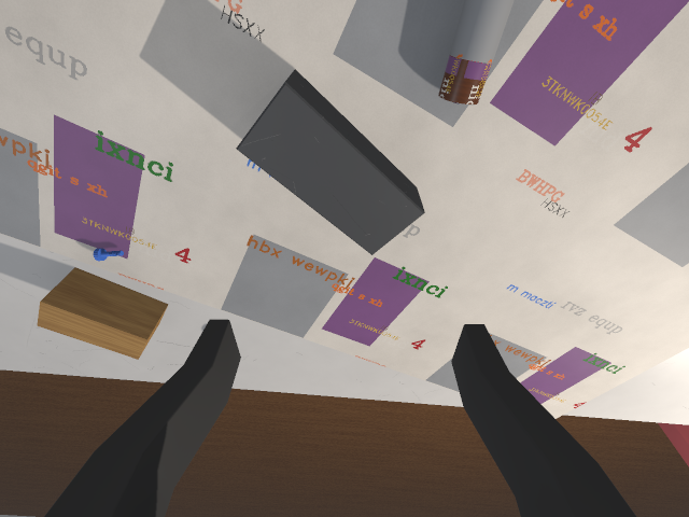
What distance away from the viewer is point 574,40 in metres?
0.171

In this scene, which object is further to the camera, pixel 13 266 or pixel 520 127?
pixel 13 266

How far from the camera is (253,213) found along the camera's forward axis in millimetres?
237

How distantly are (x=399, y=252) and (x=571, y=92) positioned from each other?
13.8cm

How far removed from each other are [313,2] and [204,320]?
25.5 cm

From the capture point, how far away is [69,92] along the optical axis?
0.191 meters

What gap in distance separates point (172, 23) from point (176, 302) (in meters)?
0.207

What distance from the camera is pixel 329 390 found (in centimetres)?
37.2

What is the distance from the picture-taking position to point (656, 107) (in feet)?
0.620

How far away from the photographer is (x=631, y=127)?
196mm

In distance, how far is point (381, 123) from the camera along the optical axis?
0.198 metres

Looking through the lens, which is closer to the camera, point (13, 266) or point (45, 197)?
point (45, 197)

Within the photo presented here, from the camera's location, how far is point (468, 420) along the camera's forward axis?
2.106 metres

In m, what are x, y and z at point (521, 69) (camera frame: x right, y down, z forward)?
(0.093, -0.100, 0.179)

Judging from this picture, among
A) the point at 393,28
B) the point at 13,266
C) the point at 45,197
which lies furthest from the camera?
the point at 13,266

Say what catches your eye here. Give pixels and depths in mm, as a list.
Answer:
- block (332, 166): 178 mm
- battery (474, 50): 157 mm
- bolt (103, 253): 254 mm

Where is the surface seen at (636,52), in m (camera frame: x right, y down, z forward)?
(0.149, -0.105, 0.173)

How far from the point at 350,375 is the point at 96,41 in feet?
1.061
